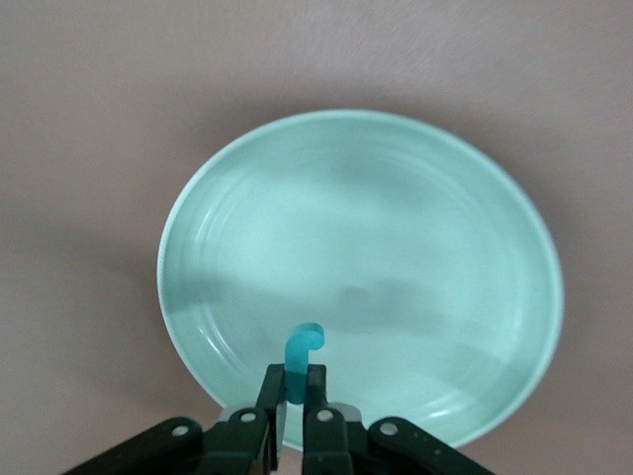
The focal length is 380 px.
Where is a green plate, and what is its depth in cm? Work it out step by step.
Pixel: (363, 223)
Edge pixels: (163, 234), (562, 304)
Apparent size = √((562 − 163)² + (304 − 234)²) = 405 px
Physical size ≈ 18.6 cm
Depth = focal length × physical size ÷ apparent size = 380 × 18.6 ÷ 405 = 17.5 cm
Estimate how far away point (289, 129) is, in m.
0.160
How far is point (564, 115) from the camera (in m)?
0.164
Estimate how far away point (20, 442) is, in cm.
30.6
